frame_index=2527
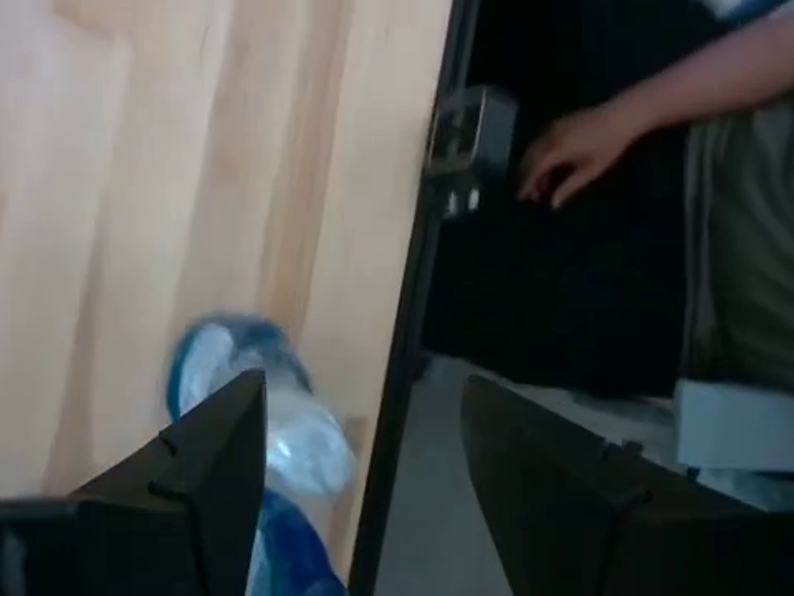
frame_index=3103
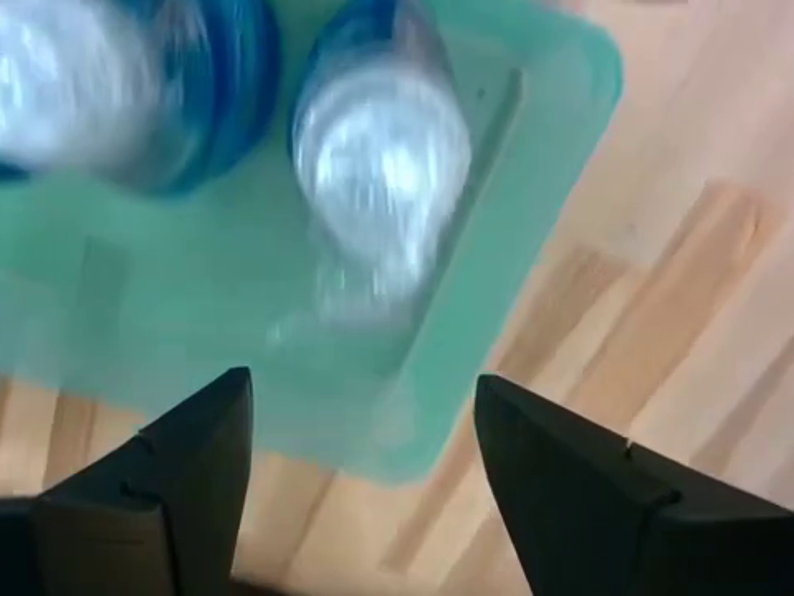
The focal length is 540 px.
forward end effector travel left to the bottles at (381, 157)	1.8 centimeters.
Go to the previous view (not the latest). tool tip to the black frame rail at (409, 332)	27.7 centimeters.
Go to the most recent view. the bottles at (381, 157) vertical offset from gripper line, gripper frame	4.5 centimeters up.
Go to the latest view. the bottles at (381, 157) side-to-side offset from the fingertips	0.2 centimeters right.
